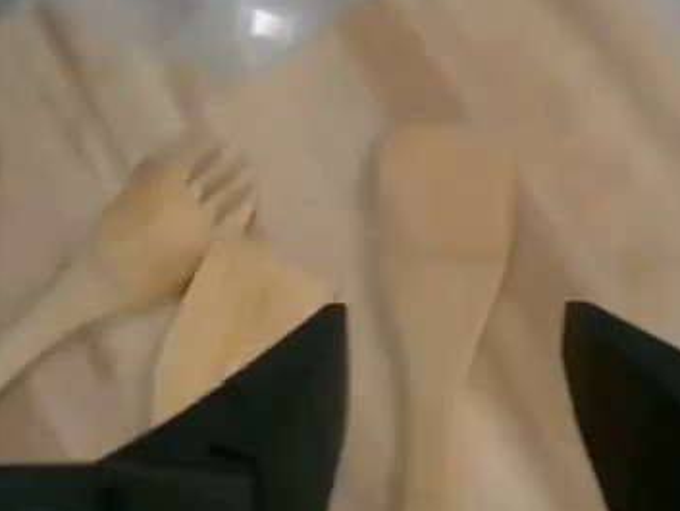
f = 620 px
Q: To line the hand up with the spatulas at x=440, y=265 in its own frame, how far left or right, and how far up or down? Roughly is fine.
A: right: 4 mm / down: 63 mm
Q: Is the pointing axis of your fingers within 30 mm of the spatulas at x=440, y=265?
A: nope
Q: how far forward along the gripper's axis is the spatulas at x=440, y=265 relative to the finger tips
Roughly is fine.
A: 161 mm
